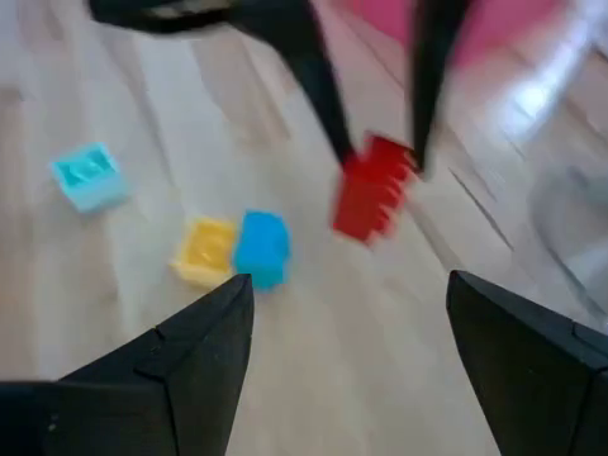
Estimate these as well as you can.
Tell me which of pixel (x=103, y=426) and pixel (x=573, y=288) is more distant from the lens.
Pixel (x=573, y=288)

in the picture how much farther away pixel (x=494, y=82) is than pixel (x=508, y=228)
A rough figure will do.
Approx. 72 mm

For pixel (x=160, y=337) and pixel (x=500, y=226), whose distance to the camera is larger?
Pixel (x=500, y=226)

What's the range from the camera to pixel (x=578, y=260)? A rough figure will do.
Approx. 239 mm

